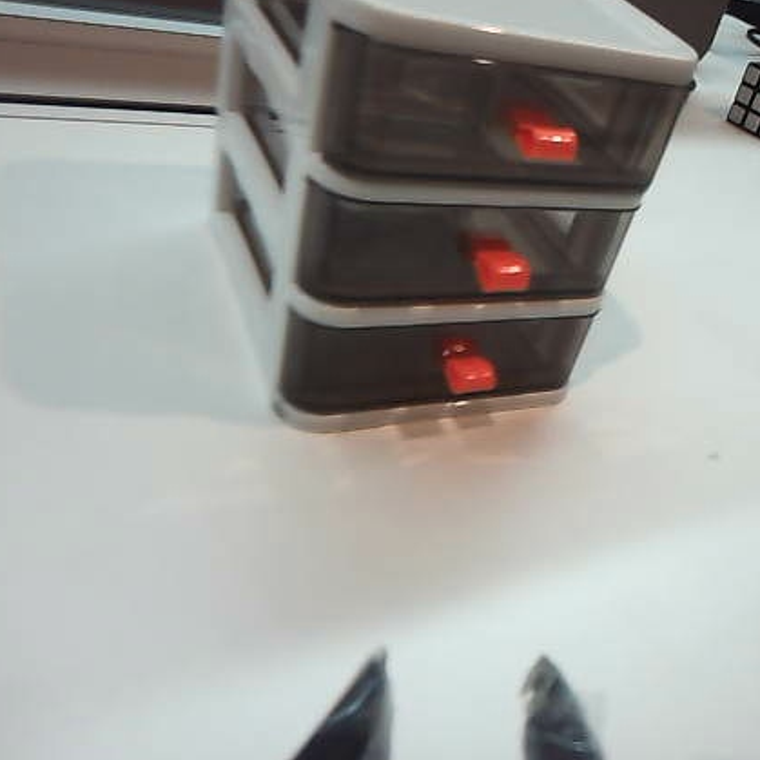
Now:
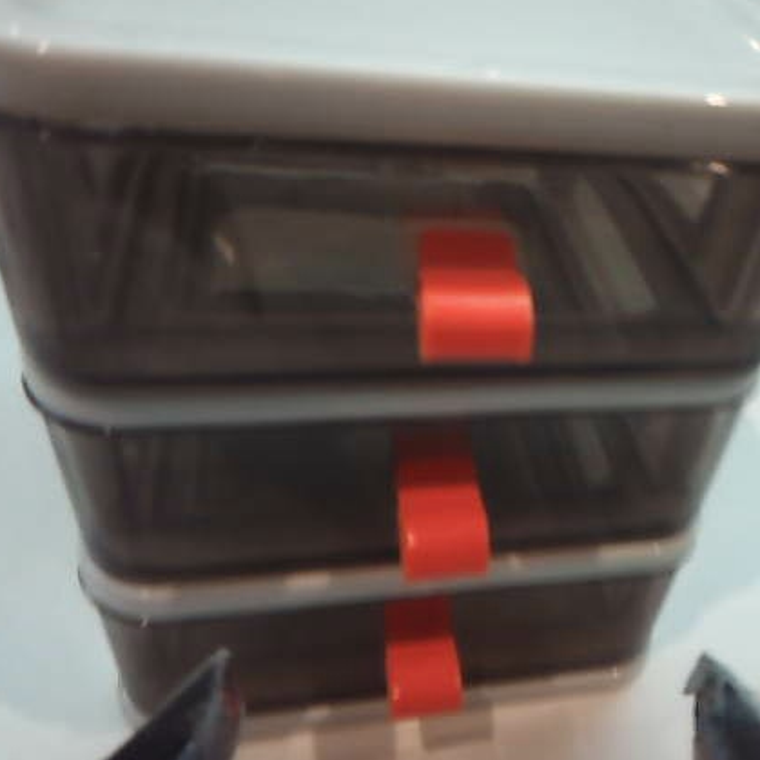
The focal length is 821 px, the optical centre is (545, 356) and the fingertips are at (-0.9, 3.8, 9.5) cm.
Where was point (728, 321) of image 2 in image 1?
[628, 169]
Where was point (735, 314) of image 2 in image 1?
[631, 166]
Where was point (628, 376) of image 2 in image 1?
[586, 191]
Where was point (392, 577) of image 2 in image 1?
[462, 308]
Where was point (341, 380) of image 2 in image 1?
[463, 181]
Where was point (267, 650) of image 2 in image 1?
[380, 362]
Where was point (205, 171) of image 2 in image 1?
[411, 64]
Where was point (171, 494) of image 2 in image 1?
[352, 253]
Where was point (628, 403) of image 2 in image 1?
[583, 208]
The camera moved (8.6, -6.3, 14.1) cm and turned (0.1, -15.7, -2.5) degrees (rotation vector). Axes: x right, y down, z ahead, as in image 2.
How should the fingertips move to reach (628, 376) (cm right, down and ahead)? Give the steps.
Match in image 1: (586, 191)
Lens distortion: small
Corrected for the turn = (586, 191) rotated by (-0.1, 15.7, 2.5) degrees = (828, 191)
Shift in x = 828 − 628 = 200 px
Pixels from centre = 828 − 545 = 283 px
Depth = (focal length × move right − pixels from centre × move ahead) / shift = (821 × 8.6 − 283 × 14.1) / 200 = (7060.6 − 3990.3) / 200 = 3070.3 / 200 = 15.4 cm
Right of the camera = (x − centre x) × depth / focal length = (628 − 545) × 15.4 / 821 = 1.6 cm
Down from the camera = (y − centre y) × depth / focal length = (376 − 356) × 15.4 / 821 = 0.4 cm
From the fingertips = (right, down, depth) − fingertips = (1.6, 0.4, 15.4) − (-0.9, 3.8, 9.5) = (2.5, -3.4, 5.9) cm
Between the fingers? no
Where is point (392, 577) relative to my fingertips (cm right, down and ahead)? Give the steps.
Match in image 1: (462, 308)
Lens distortion: small
Corrected for the turn = (462, 308) rotated by (-0.1, 15.7, 2.5) degrees = (691, 310)
Shift in x = 691 − 392 = 299 px
Pixels from centre = 691 − 545 = 146 px
Depth = (focal length × move right − pixels from centre × move ahead) / shift = (821 × 8.6 − 146 × 14.1) / 299 = (7060.6 − 2058.6) / 299 = 5002 / 299 = 16.7 cm
Right of the camera = (x − centre x) × depth / focal length = (392 − 545) × 16.7 / 821 = -3.1 cm
Down from the camera = (y − centre y) × depth / focal length = (577 − 356) × 16.7 / 821 = 4.5 cm
From the fingertips = (right, down, depth) − fingertips = (-3.1, 4.5, 16.7) − (-0.9, 3.8, 9.5) = (-2.2, 0.7, 7.2) cm
Between the fingers? no
